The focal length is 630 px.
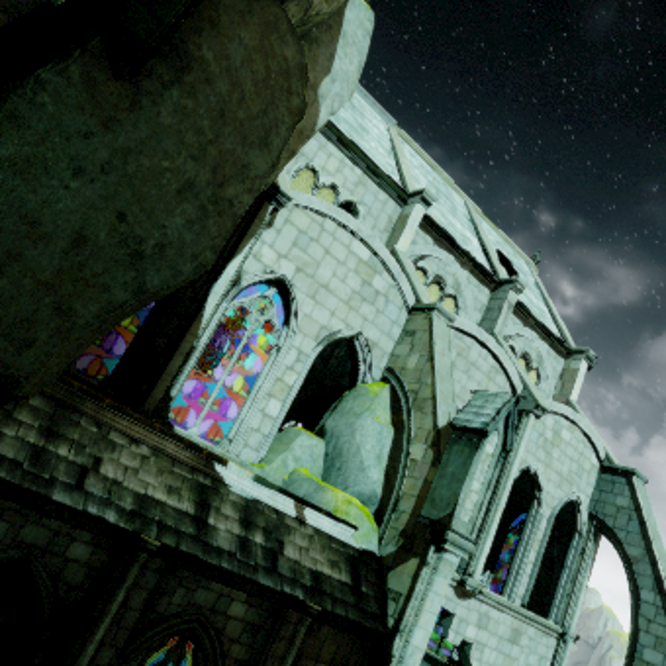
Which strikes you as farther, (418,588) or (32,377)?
(418,588)

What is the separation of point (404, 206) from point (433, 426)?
33.7 ft

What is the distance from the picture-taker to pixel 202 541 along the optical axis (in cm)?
1136

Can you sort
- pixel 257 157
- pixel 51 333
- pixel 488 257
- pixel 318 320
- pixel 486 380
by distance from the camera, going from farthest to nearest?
pixel 488 257
pixel 486 380
pixel 318 320
pixel 257 157
pixel 51 333

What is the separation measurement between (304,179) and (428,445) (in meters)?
16.2

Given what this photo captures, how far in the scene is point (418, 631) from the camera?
12991mm

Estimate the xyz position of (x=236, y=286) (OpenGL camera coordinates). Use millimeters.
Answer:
(-2350, 1172, -15777)

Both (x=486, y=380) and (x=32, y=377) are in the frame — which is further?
(x=486, y=380)

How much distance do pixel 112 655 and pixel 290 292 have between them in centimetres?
911

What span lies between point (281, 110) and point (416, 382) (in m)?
9.49

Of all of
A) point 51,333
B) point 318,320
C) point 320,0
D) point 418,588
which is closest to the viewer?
point 51,333

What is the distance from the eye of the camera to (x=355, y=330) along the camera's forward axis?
1772 cm

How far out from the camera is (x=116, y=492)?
10.7 meters

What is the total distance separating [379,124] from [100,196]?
21.9 m

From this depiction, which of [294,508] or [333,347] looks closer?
[294,508]

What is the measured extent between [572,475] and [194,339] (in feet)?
52.6

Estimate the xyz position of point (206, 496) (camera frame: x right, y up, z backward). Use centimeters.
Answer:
(-229, -301, -1200)

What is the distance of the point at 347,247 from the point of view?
17.6 meters

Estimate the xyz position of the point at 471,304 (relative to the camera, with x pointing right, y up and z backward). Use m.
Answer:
(5.73, 1.19, -25.27)

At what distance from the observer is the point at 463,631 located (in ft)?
65.4

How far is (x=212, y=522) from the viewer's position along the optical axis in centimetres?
1178

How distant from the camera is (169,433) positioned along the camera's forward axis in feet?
39.7

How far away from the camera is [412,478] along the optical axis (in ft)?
49.6
